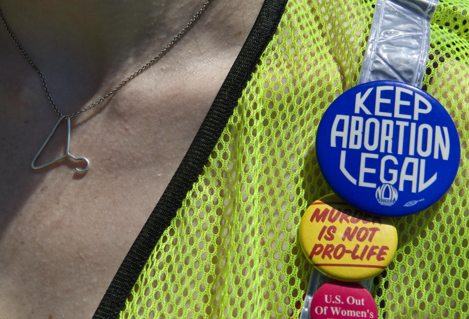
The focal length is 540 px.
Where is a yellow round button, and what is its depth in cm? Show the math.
Pixel: (346, 239)
Opposite edges: (301, 221), (392, 258)
Size in pixels = √((392 - 301)² + (258 - 221)²) = 98 px
Real size ≈ 3.7 cm
Distance from the camera = focal length × real size / size in pixels = 540 × 3.7 / 98 = 20.4 cm
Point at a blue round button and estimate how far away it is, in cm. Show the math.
Pixel: (388, 148)
Opposite edges: (320, 123), (455, 173)
Size in pixels = √((455 - 320)² + (173 - 123)²) = 144 px
Real size ≈ 5.5 cm
Distance from the camera = focal length × real size / size in pixels = 540 × 5.5 / 144 = 20.6 cm
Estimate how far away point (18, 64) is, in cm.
29.4
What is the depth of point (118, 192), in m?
0.25
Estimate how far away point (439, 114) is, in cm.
20.6
